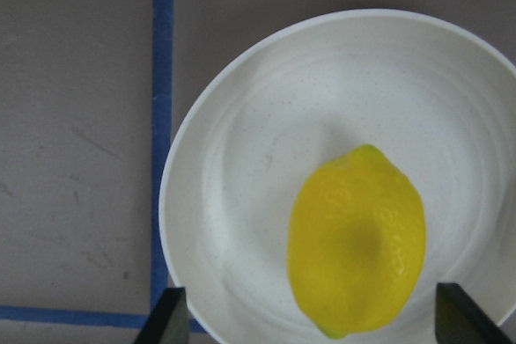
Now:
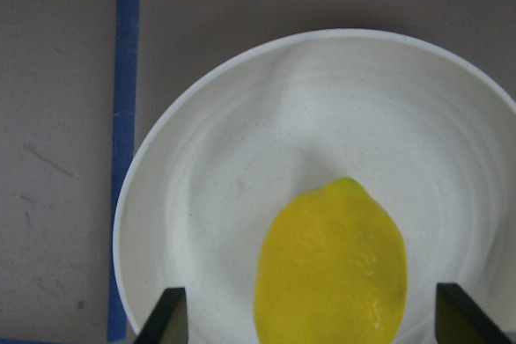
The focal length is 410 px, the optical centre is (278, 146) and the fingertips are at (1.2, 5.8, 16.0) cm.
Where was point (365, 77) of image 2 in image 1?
[380, 54]
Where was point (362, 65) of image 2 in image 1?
[376, 43]
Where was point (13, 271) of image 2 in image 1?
[64, 246]
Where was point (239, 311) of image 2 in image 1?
[270, 275]
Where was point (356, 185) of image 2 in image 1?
[376, 151]
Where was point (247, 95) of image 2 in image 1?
[273, 76]
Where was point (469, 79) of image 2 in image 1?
[476, 51]
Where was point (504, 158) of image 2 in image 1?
[511, 124]
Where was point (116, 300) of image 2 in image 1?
[158, 269]
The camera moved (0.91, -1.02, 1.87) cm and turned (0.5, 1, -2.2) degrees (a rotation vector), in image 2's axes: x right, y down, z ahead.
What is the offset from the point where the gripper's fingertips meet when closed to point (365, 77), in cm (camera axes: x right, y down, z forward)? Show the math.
In image 1: (380, 54)
Lens distortion: small
Corrected for the turn = (380, 54) rotated by (-0.5, -1, 2.2) degrees = (376, 62)
Disparity in y = 62 - 77 = -15 px
Pixels from centre = 62 - 146 = -84 px
Depth = (focal length * move down - pixels from centre * move ahead) / disparity = (410 * (-1.02) - (-84) * 1.87) / (-15) = (-418.2 - (-157.08)) / (-15) = -261.12 / (-15) = 17.4 cm
Right of the camera = (x - centre x) * depth / focal length = (365 - 278) * 17.4 / 410 = 3.7 cm
Down from the camera = (y - centre y) * depth / focal length = (77 - 146) * 17.4 / 410 = -2.9 cm
Offset = (right, down, depth) - fingertips = (3.7, -2.9, 17.4) - (1.2, 5.8, 16.0) = (2.5, -8.7, 1.4) cm
Between the fingers? no
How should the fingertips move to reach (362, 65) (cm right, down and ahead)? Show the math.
In image 1: (376, 43)
Lens distortion: small
Corrected for the turn = (376, 43) rotated by (-0.5, -1, 2.2) degrees = (372, 51)
Disparity in y = 51 - 65 = -14 px
Pixels from centre = 51 - 146 = -95 px
Depth = (focal length * move down - pixels from centre * move ahead) / disparity = (410 * (-1.02) - (-95) * 1.87) / (-14) = (-418.2 - (-177.65)) / (-14) = -240.55 / (-14) = 17.2 cm
Right of the camera = (x - centre x) * depth / focal length = (362 - 278) * 17.2 / 410 = 3.5 cm
Down from the camera = (y - centre y) * depth / focal length = (65 - 146) * 17.2 / 410 = -3.4 cm
Offset = (right, down, depth) - fingertips = (3.5, -3.4, 17.2) - (1.2, 5.8, 16.0) = (2.3, -9.2, 1.2) cm
Between the fingers? no
